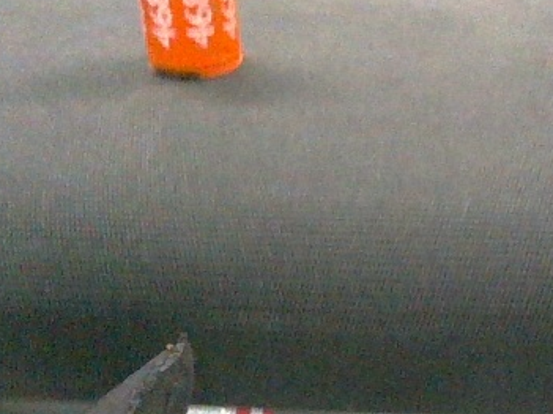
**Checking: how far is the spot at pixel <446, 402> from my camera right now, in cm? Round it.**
21 centimeters

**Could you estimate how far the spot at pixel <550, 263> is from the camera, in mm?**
192 millimeters

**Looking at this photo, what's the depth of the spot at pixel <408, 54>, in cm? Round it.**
34 centimeters

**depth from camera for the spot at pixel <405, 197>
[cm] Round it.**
21 centimeters

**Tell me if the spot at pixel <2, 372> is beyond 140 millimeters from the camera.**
Yes

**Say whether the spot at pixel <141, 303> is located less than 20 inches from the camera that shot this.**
Yes

